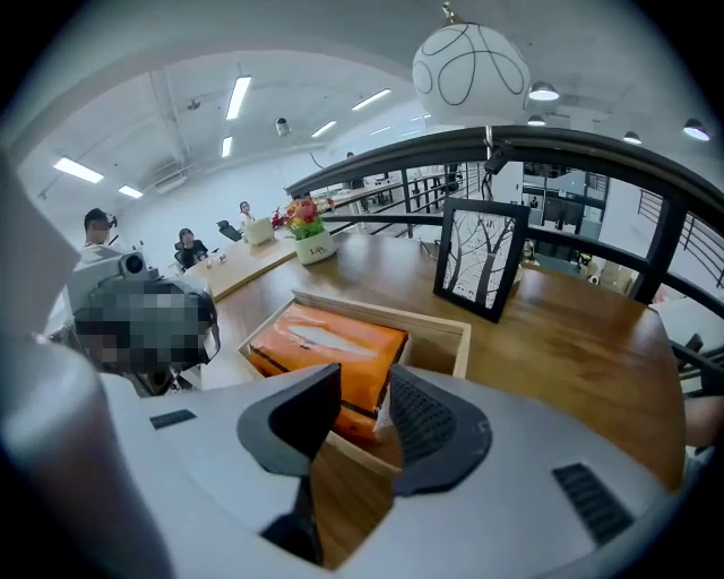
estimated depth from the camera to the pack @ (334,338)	14.9 cm
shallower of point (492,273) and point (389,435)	point (389,435)
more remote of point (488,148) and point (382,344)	point (488,148)
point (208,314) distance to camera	8.2 cm
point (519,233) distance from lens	14.9 cm
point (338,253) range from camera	52.7 cm
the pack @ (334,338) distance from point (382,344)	4.4 cm
